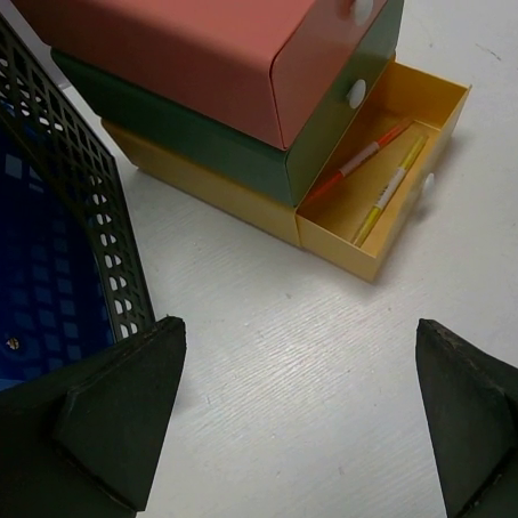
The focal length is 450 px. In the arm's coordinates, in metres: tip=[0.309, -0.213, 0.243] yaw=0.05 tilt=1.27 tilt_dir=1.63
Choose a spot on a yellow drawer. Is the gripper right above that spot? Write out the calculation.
Yellow drawer: at (438, 108)
Where the gripper would land: (317, 407)
Error right in the picture ≈ 0.116 m
Error up in the picture ≈ 0.271 m
Picture right, in the arm's axes = (cos(yaw), sin(yaw)) = (cos(0.05), sin(0.05)) = (0.999, 0.050)
Picture up, in the arm's axes = (-sin(yaw), cos(yaw)) = (-0.050, 0.999)
Move = error right · picture right + error up · picture up = 0.116 · (0.999, 0.050) + 0.271 · (-0.050, 0.999) = (0.102, 0.277) m
New position = tip + move = (0.309, -0.213) + (0.102, 0.277) = (0.411, 0.064) m
Distance to move = √(0.102² + 0.277²) = 0.295 m
Lined up (within 0.02 m)? 0.295 ≥ 0.02, so no
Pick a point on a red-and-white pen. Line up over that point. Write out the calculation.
Red-and-white pen: at (359, 158)
Where the gripper would land: (317, 407)
Error right in the picture ≈ 0.041 m
Error up in the picture ≈ 0.234 m
Picture right, in the arm's axes = (cos(yaw), sin(yaw)) = (cos(0.05), sin(0.05)) = (0.999, 0.050)
Picture up, in the arm's axes = (-sin(yaw), cos(yaw)) = (-0.050, 0.999)
Move = error right · picture right + error up · picture up = 0.041 · (0.999, 0.050) + 0.234 · (-0.050, 0.999) = (0.029, 0.236) m
New position = tip + move = (0.309, -0.213) + (0.029, 0.236) = (0.338, 0.023) m
Distance to move = √(0.029² + 0.236²) = 0.238 m
Lined up already (within 0.02 m)? 0.238 ≥ 0.02, so no
